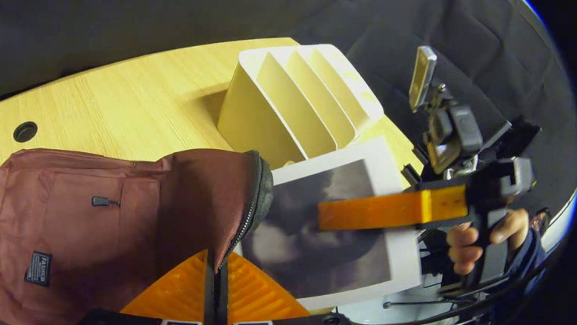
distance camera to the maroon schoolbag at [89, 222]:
8.8 in
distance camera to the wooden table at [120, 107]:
16.0 in
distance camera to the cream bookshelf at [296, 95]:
17.2 in
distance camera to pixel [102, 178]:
10.1 in
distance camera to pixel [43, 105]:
12.2 in
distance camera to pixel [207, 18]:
19.3 in
